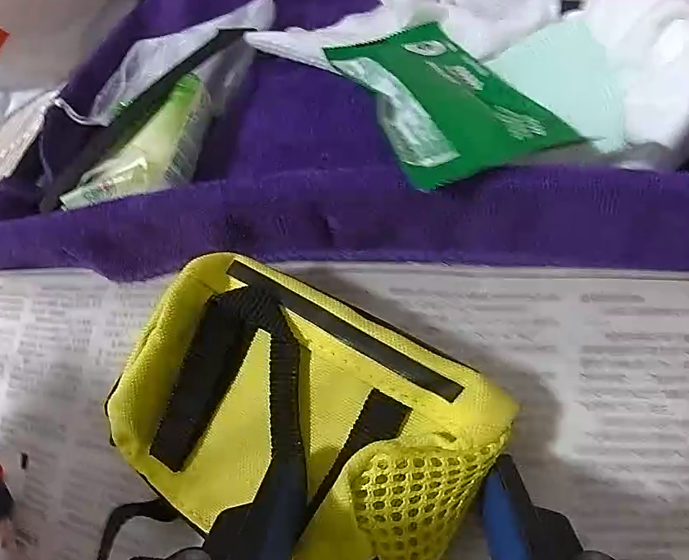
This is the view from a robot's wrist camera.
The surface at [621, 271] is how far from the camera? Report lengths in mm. 132mm.
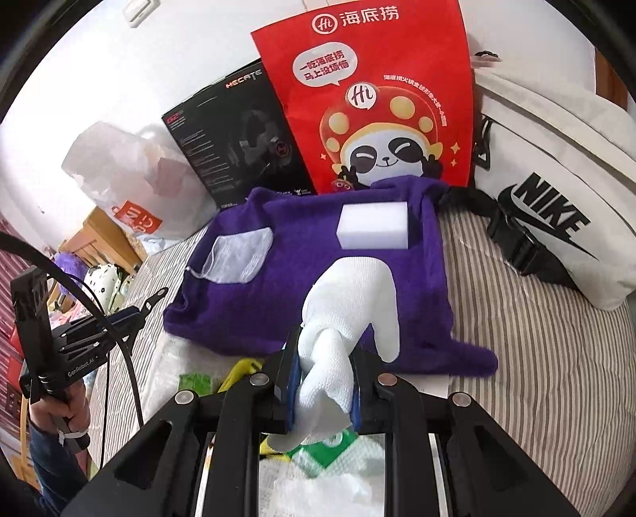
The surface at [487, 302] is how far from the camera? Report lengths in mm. 208mm.
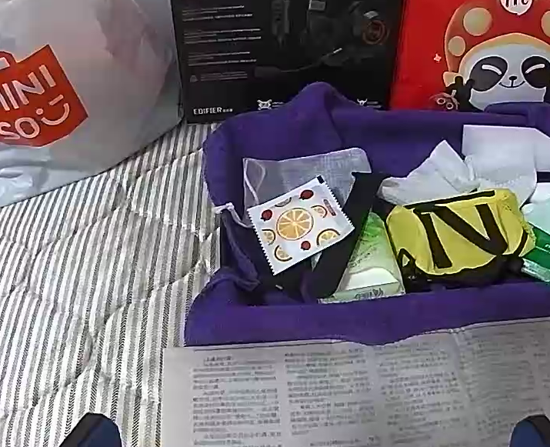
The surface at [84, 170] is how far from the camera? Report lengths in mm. 422mm.
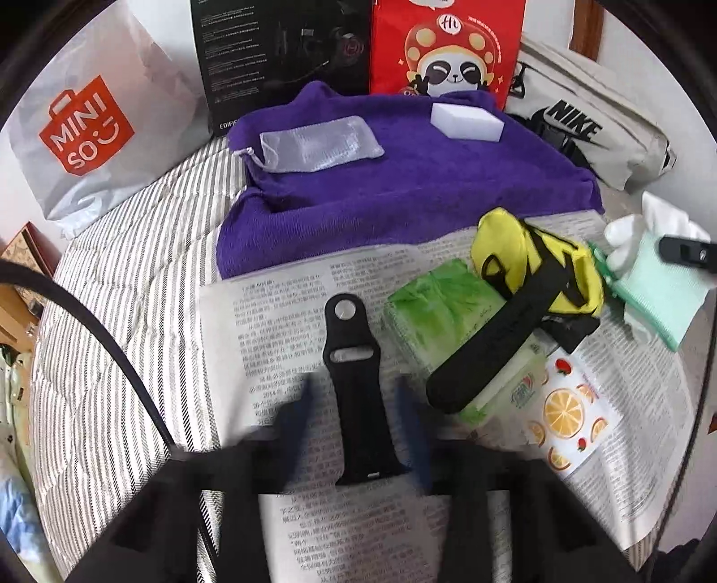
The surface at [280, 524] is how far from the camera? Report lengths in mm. 88mm.
